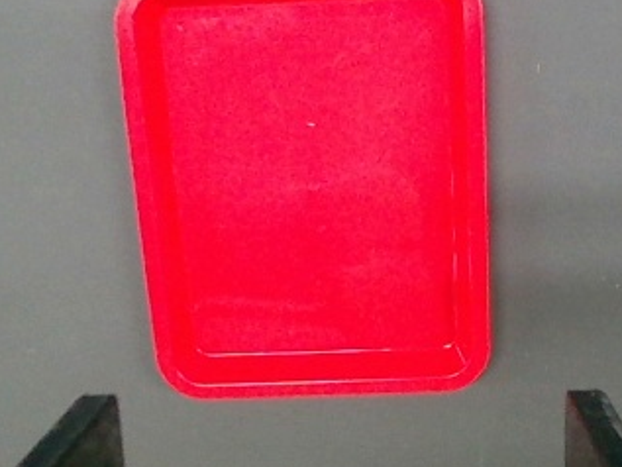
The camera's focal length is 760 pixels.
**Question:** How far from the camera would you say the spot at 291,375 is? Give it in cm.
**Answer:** 64.2cm

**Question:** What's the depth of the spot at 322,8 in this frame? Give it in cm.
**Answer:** 55.9cm

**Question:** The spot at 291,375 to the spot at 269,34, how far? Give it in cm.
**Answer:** 27.6cm

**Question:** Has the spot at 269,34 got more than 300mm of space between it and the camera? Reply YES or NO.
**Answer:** YES

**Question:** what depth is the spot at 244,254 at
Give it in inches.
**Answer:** 24.7in

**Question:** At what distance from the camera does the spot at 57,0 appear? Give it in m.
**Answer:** 0.584m

